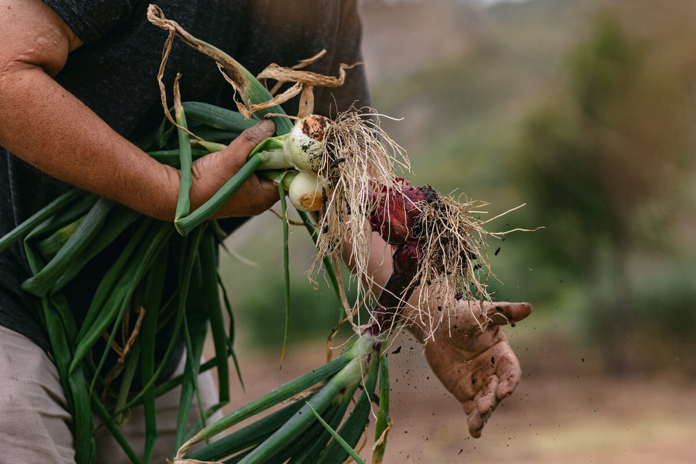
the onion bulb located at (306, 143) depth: 1004 mm
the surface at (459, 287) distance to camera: 1044 mm
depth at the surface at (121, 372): 1222 mm
